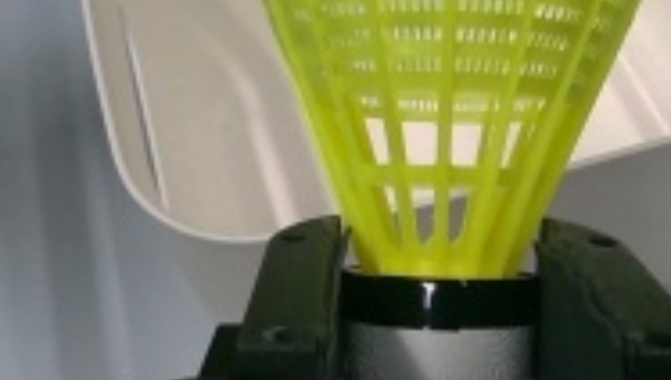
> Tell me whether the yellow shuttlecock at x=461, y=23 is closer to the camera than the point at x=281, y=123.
yes
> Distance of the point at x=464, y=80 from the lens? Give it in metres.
~0.087 metres
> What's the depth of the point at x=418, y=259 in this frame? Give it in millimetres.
~94 millimetres
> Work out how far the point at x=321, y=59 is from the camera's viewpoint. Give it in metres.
~0.089 metres
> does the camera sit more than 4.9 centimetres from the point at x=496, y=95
yes
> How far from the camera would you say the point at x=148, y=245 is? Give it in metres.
~0.350 metres
